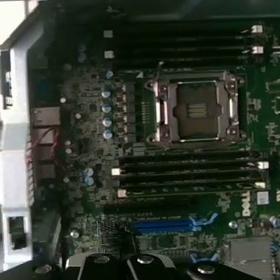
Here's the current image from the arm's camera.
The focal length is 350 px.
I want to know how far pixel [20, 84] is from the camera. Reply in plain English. Pixel [20, 84] is at a depth of 21.4 cm.
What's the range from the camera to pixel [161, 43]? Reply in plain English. By my estimate, pixel [161, 43] is 35.8 cm from the camera.
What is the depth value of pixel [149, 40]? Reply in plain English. The distance from the camera to pixel [149, 40] comes out to 35.5 cm.
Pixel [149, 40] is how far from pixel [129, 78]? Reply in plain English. The distance separating pixel [129, 78] and pixel [149, 40] is roughly 4.3 cm.
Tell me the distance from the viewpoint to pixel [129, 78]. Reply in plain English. The estimated depth of pixel [129, 78] from the camera is 35.7 cm.
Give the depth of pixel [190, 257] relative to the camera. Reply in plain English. The distance between the lens and pixel [190, 257] is 38.1 cm.
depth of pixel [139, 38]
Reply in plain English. In camera coordinates, pixel [139, 38] has a depth of 35.2 cm.
